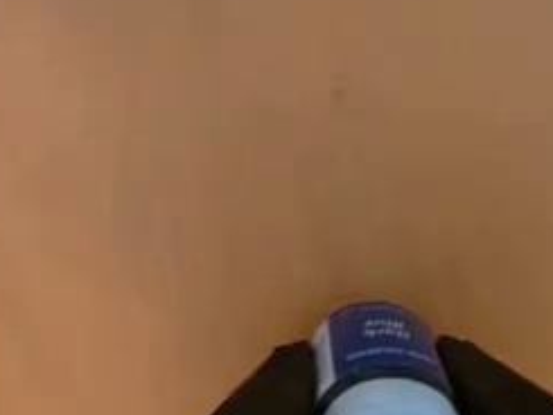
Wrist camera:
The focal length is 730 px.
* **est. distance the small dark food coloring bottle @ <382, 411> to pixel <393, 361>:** 10 millimeters
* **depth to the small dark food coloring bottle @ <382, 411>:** 77 millimeters
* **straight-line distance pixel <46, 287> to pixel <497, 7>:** 76 millimeters
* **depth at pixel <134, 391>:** 113 millimeters
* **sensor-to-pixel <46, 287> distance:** 110 millimeters
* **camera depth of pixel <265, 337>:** 109 millimeters
